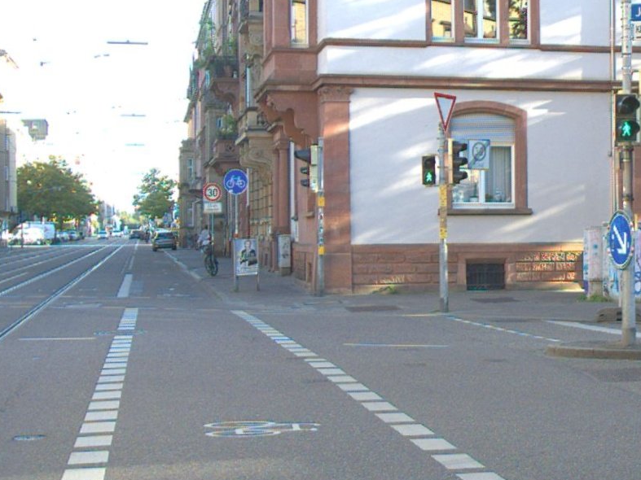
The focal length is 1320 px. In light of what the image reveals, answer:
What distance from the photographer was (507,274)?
3131 cm

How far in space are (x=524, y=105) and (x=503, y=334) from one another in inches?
507

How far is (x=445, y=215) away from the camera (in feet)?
84.5

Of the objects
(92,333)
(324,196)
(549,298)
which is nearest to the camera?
(92,333)

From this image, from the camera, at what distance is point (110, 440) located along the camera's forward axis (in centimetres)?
967

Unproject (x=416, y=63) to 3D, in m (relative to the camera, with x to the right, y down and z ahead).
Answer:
(2.27, -4.00, 31.06)

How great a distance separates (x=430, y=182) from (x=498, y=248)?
5.92 meters

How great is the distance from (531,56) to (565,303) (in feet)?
23.6

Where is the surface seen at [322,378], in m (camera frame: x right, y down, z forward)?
(0.02, 1.33, 13.37)

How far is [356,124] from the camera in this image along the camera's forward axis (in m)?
30.9

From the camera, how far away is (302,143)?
34.8 metres

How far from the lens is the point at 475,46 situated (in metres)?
31.2

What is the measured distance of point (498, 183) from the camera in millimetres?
31957

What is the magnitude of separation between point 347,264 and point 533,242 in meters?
4.54

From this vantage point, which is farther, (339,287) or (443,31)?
(443,31)

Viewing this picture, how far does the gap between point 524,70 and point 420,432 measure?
22.5 m

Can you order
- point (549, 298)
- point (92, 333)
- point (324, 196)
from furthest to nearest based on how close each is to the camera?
1. point (324, 196)
2. point (549, 298)
3. point (92, 333)

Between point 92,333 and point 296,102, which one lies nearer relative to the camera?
point 92,333

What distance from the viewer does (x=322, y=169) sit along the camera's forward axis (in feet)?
99.9

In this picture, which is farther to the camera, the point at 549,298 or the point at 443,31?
the point at 443,31

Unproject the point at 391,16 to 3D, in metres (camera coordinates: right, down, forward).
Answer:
(1.65, -5.03, 30.95)

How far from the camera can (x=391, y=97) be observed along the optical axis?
102 feet

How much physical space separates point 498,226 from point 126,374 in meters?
18.4
